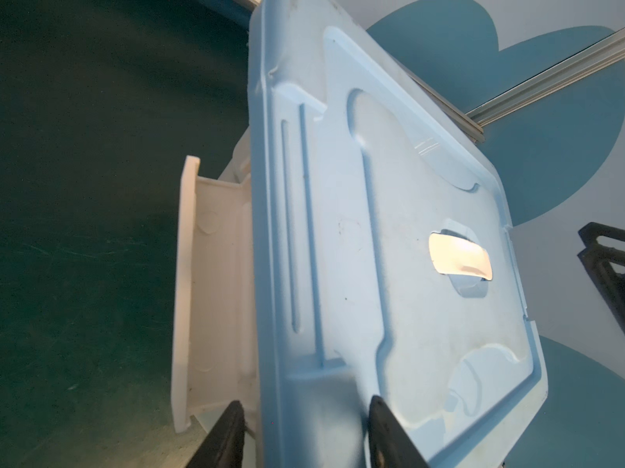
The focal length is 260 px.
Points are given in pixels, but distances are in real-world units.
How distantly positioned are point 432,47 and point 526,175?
361mm

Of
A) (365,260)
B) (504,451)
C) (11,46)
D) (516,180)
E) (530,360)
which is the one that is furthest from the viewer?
(516,180)

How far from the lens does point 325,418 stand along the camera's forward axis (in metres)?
0.080

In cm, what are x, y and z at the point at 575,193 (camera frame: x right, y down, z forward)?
(52.0, -7.5, 53.5)

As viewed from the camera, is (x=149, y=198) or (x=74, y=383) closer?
(x=74, y=383)

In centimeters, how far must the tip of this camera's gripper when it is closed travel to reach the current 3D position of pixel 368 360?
2.8

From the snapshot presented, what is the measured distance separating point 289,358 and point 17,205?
217 mm

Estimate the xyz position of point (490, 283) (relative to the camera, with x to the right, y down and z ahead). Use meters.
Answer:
(0.142, 0.037, 0.211)

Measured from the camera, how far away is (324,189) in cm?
11.0

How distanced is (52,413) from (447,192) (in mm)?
304

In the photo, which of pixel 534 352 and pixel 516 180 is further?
pixel 516 180

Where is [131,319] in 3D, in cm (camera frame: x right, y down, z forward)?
(-14.1, 6.2, 19.7)

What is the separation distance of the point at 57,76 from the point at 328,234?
0.811 ft

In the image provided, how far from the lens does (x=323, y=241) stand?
0.102 m

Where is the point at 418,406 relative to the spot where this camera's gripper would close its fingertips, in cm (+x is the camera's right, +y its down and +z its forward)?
(5.1, 1.7, 2.4)

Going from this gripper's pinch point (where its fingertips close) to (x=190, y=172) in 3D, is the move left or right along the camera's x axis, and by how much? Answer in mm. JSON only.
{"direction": "left", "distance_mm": 54}

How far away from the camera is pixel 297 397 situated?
75mm

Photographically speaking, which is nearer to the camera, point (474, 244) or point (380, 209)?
point (380, 209)

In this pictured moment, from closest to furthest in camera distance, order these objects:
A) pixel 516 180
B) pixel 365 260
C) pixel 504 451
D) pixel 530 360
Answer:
pixel 365 260 < pixel 504 451 < pixel 530 360 < pixel 516 180

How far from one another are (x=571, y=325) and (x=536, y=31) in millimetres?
510

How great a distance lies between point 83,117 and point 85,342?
160 mm

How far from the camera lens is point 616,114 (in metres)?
0.494

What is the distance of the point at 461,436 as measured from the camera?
133mm

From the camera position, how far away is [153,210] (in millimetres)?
223

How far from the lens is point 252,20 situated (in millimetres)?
116

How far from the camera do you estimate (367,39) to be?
15.6 centimetres

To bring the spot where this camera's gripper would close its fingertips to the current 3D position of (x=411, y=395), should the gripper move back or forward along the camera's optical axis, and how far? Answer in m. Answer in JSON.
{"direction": "forward", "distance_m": 0.023}
